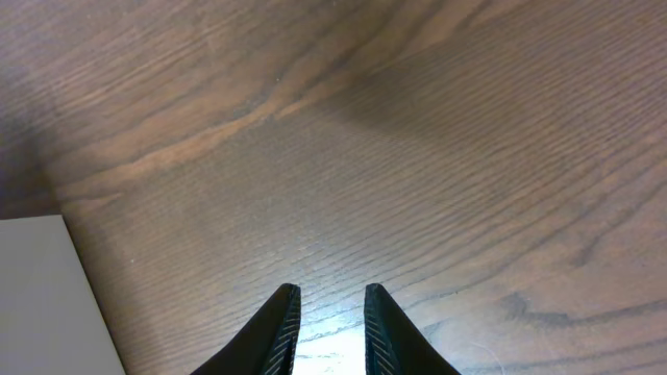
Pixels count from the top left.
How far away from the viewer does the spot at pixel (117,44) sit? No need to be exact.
approximately 0.27 m
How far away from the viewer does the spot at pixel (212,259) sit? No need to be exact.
approximately 0.26 m
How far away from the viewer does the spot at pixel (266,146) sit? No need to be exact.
approximately 0.25 m
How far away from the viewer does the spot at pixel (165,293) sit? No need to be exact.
approximately 0.26 m
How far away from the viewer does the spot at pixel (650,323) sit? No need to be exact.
approximately 0.22 m
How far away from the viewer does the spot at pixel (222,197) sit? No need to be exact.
approximately 0.26 m
